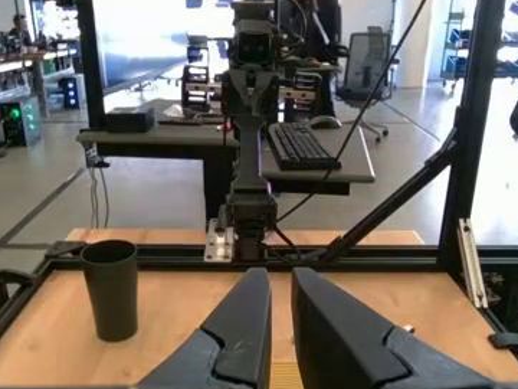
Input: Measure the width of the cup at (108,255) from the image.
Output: Approximately 63 mm
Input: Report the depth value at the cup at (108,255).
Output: Approximately 661 mm
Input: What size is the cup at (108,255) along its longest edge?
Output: Approximately 140 mm
